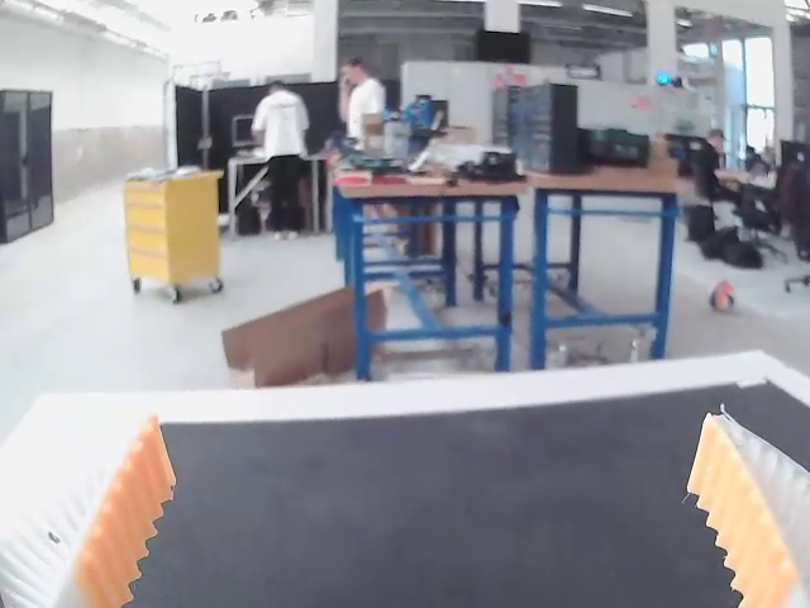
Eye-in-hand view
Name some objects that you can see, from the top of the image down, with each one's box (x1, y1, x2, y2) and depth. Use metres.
black server cabinet: [524, 84, 585, 174]; 3.106 m
black server cabinet: [0, 90, 53, 243]; 6.620 m
computer monitor: [232, 115, 256, 148]; 7.646 m
blue workbench: [473, 167, 678, 369]; 3.246 m
yellow tool cabinet: [124, 171, 223, 303]; 4.453 m
black office chair: [735, 180, 787, 262]; 6.735 m
black bag: [235, 200, 262, 236]; 7.018 m
black bag: [685, 205, 715, 243]; 7.120 m
black bag: [700, 227, 740, 260]; 6.719 m
black bag: [723, 242, 763, 270]; 6.343 m
brown cardboard sheet: [221, 285, 387, 388]; 3.117 m

